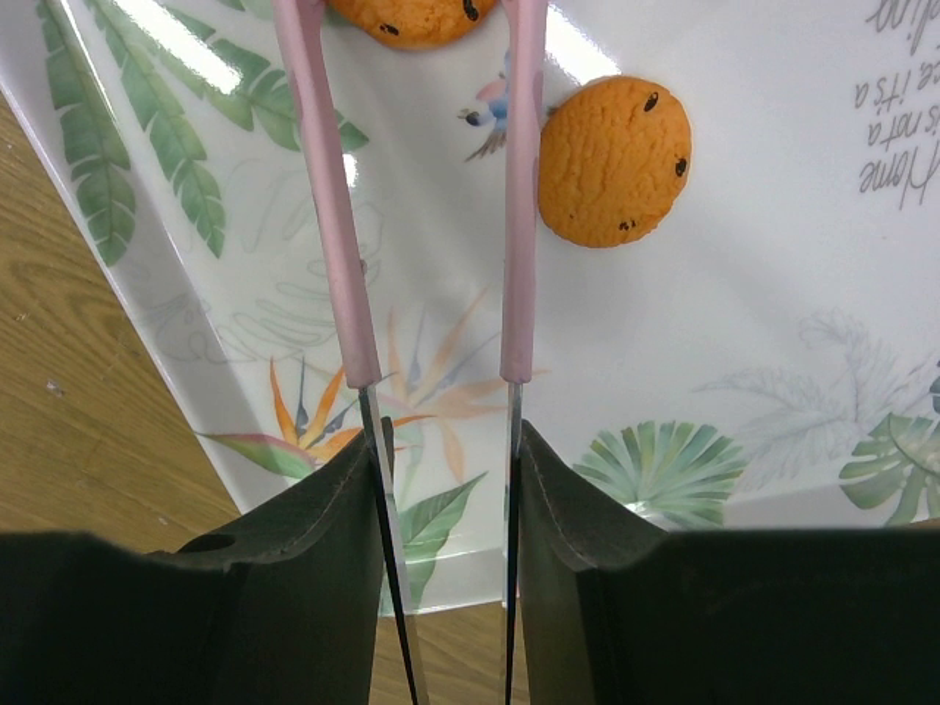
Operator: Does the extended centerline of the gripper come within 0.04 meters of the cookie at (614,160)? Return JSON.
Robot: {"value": false}
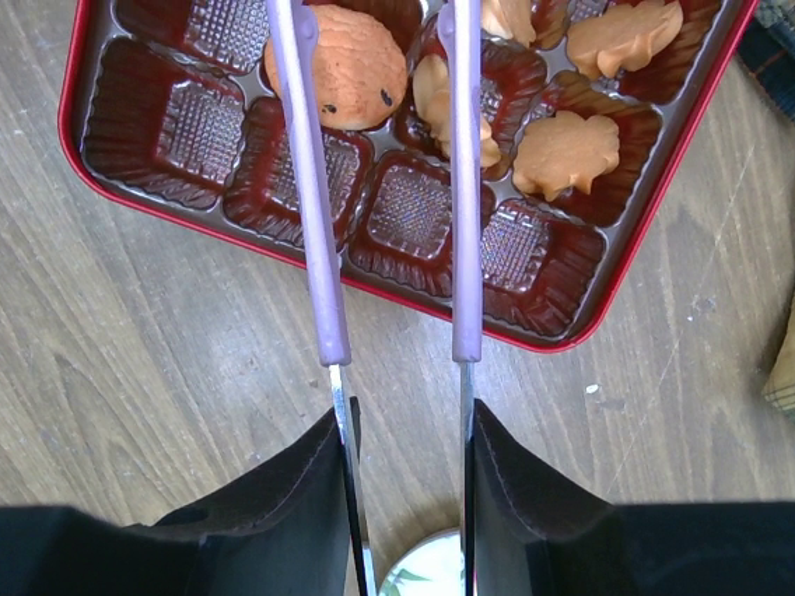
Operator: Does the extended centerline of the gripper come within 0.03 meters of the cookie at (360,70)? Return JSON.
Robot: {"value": false}
